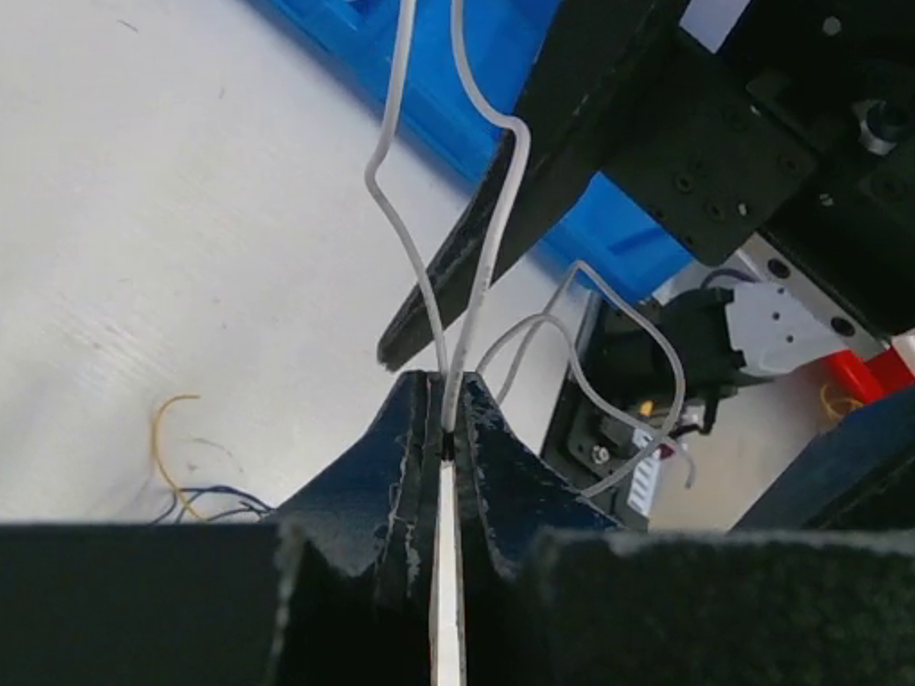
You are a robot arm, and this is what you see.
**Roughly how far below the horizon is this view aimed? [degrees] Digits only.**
50

